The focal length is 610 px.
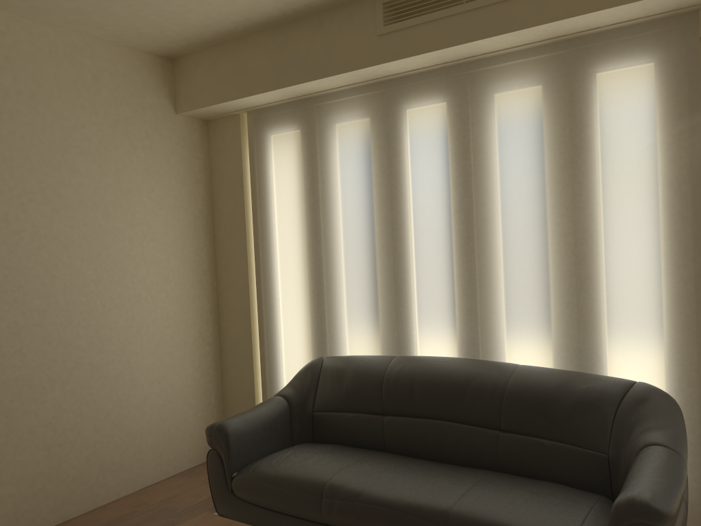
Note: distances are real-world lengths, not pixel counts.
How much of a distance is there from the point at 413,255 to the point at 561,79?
4.21 feet

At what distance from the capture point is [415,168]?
12.1 ft

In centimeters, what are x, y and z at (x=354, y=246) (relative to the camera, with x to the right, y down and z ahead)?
(3, -11, 396)

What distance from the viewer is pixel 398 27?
337cm

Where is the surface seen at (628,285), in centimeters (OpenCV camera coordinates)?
(139, 12, 305)

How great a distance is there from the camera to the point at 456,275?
3.57 metres

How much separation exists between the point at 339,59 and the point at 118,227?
1811mm

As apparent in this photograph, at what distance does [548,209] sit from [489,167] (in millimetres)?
410

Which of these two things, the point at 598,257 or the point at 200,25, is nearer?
the point at 598,257

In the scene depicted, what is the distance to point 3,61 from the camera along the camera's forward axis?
3437 millimetres

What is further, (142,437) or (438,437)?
(142,437)

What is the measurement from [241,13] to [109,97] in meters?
1.08

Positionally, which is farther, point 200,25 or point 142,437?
point 142,437

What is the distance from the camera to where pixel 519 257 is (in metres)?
3.35

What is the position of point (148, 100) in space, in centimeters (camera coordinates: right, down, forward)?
(-142, -114, 425)

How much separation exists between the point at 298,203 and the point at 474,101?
4.59ft

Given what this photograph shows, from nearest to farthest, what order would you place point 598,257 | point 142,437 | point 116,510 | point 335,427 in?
point 598,257 < point 335,427 < point 116,510 < point 142,437

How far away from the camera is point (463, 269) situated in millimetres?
3543

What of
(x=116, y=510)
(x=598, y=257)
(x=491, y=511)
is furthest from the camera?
(x=116, y=510)

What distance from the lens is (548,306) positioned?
327 cm

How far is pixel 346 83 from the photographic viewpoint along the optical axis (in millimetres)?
3840

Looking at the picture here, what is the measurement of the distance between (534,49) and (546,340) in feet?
5.13

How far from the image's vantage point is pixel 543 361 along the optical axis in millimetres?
3308
